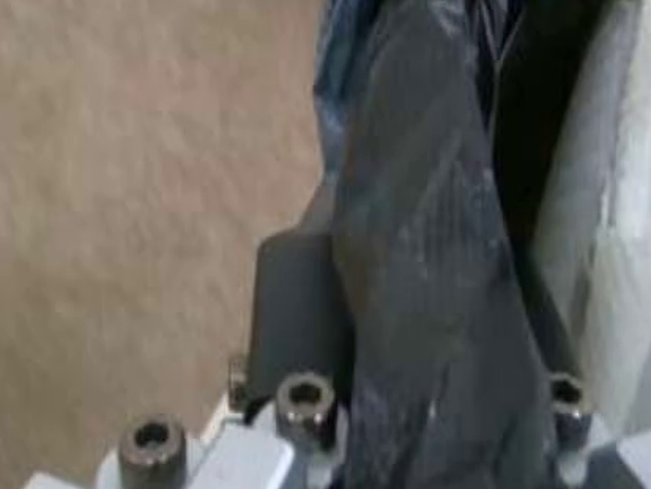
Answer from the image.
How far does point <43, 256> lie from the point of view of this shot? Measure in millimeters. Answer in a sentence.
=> Along the camera's viewing axis, point <43, 256> is 514 millimeters out.
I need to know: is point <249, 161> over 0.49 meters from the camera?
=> Yes.
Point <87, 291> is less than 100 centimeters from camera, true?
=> Yes.
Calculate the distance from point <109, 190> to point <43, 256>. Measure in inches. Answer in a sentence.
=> Going straight from point <109, 190> to point <43, 256> covers 2.6 inches.
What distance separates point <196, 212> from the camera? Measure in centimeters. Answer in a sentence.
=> Point <196, 212> is at a depth of 58.6 centimeters.
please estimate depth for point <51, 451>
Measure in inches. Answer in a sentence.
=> Point <51, 451> lies at roughly 18.4 inches from the camera.
